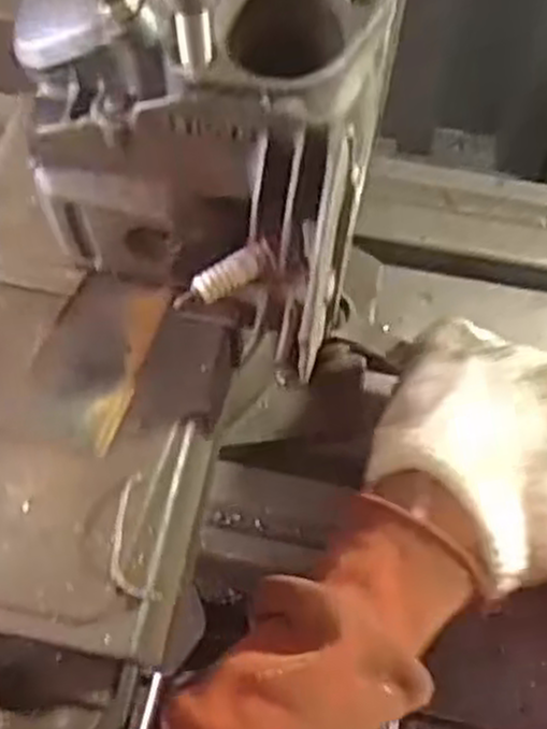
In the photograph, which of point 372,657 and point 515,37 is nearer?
point 372,657

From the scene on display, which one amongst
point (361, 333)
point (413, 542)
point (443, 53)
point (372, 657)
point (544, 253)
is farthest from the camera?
point (443, 53)

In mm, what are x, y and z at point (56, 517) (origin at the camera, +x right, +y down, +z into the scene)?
(-77, 54, 296)

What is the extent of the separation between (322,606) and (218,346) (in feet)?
0.352

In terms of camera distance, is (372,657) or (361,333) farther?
(361,333)

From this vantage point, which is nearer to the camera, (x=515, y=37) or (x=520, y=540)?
(x=520, y=540)

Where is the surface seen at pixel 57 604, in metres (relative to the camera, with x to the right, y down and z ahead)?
(-0.075, 0.083, 0.283)

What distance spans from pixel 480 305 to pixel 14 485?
29.1cm

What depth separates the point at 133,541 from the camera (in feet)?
0.970

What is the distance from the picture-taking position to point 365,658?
0.305 m

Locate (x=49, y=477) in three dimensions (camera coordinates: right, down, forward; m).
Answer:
(-0.080, 0.041, 0.301)

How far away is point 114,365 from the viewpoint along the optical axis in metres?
0.282

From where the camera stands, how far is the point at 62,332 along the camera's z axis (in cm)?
29.1

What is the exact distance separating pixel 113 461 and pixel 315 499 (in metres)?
0.174

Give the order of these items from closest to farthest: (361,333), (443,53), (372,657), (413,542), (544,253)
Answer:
1. (372,657)
2. (413,542)
3. (361,333)
4. (544,253)
5. (443,53)

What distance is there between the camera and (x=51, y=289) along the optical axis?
0.330 m

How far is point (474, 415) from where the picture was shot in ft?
1.161

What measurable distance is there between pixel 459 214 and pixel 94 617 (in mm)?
333

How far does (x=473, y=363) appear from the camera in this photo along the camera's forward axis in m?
0.372

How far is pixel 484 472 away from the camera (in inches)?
13.42

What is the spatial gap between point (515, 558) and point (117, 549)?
15.9cm

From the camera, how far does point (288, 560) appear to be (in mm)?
443
